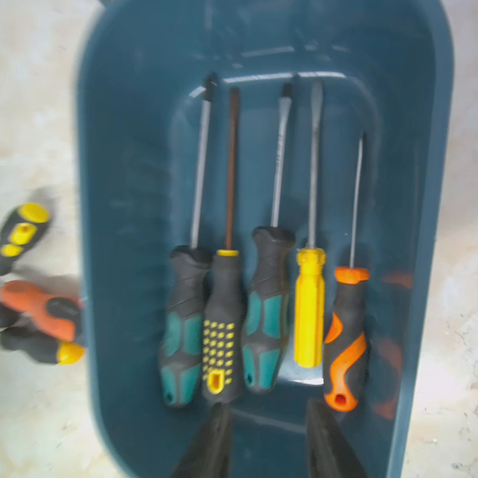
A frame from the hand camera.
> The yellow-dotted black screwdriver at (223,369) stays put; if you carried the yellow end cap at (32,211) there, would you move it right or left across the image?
right
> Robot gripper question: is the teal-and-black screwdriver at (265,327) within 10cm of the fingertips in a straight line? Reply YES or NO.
YES
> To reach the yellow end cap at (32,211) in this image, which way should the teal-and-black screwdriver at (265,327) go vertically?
up
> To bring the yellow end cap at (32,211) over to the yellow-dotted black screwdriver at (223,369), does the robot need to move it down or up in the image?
down
